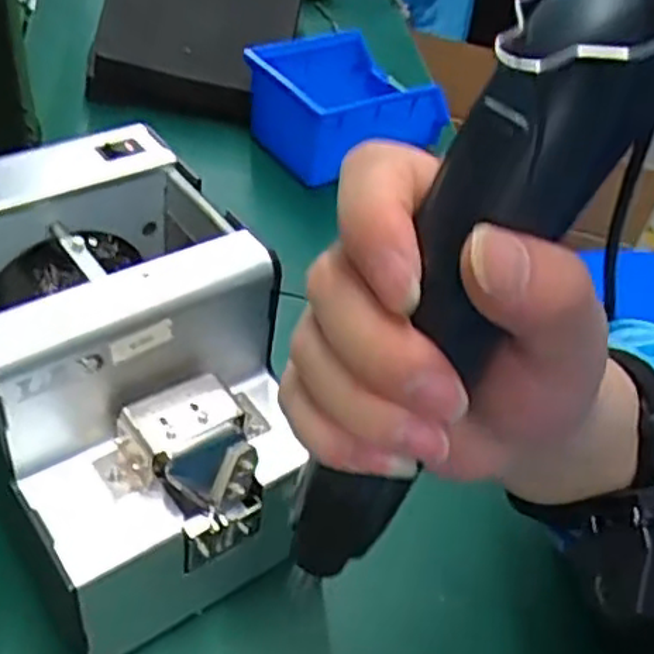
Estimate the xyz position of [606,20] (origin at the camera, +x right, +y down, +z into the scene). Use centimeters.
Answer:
(6.3, -6.9, 18.4)

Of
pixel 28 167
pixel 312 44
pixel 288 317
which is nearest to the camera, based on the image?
pixel 28 167

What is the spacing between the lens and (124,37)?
2.250 ft

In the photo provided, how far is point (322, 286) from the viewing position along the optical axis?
216mm

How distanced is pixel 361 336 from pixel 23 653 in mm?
243

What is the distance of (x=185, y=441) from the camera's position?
12.24 inches

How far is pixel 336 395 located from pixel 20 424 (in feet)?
0.467

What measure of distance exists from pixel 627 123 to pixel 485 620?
0.903 ft

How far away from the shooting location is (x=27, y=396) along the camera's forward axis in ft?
0.947

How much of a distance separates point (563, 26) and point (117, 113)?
548 mm

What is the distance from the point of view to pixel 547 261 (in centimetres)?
18.7

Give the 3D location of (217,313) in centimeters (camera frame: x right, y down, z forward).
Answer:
(-4.8, -0.6, 35.0)

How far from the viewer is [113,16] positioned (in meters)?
0.720

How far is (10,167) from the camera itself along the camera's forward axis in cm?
34.4

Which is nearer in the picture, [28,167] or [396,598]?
[28,167]

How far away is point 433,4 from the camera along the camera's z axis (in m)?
1.779

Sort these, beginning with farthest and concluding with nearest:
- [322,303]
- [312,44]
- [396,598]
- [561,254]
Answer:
[312,44] > [396,598] > [322,303] > [561,254]

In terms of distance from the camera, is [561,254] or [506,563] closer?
[561,254]

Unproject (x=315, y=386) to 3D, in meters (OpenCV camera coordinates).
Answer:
(-0.003, 0.017, 0.221)

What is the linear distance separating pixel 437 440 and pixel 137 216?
0.223m

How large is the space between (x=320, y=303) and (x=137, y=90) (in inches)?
19.88

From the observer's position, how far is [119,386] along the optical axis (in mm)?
326

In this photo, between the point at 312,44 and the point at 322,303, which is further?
the point at 312,44
